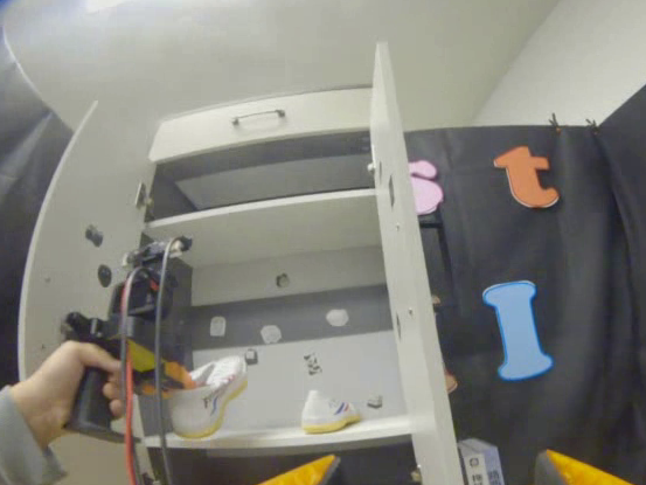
The spot at pixel <132, 175> is how far from the camera in cm? Number only.

66.8

Of the spot at pixel <404, 269> and the spot at pixel <548, 373>, which has the smaller depth?

spot at pixel <404, 269>

distance from camera to the spot at pixel <330, 238> in cm? Number only.

87.7

Which lies at the greater depth: the spot at pixel <401, 230> or the spot at pixel <344, 432>?

spot at pixel <344, 432>

